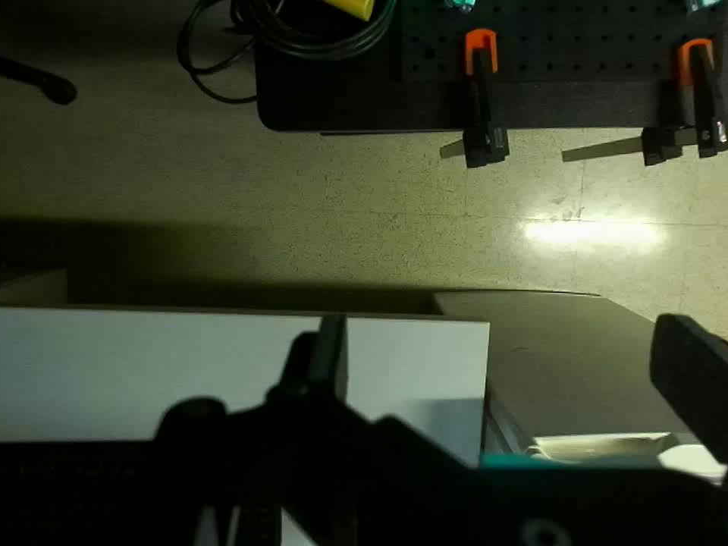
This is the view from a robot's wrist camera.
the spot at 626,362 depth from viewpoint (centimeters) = 102
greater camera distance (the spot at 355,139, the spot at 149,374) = spot at 355,139
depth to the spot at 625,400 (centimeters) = 83
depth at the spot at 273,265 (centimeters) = 173
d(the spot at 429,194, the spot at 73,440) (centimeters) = 115
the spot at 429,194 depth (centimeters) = 169
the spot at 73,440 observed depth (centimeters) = 87
